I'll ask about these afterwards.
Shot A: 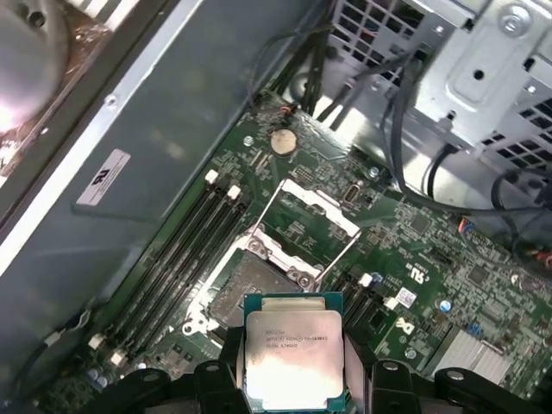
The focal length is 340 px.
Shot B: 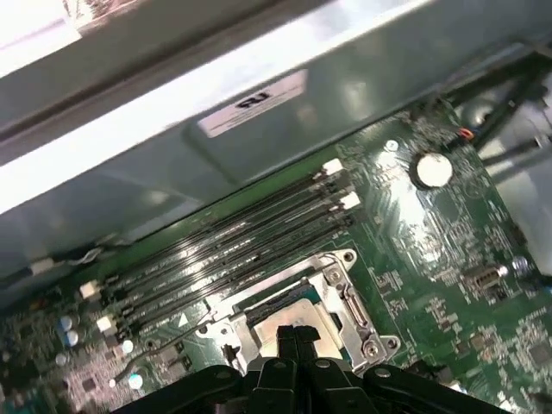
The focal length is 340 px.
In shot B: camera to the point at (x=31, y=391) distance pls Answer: 0.196 m
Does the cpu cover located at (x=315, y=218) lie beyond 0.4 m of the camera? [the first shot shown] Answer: No
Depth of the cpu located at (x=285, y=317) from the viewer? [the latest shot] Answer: 0.189 m
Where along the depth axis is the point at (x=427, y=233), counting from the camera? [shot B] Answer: 0.199 m
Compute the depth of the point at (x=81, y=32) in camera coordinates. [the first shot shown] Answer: 0.290 m
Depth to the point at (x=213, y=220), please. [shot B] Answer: 0.199 m
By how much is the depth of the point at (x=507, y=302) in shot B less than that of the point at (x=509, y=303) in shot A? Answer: 0.062 m
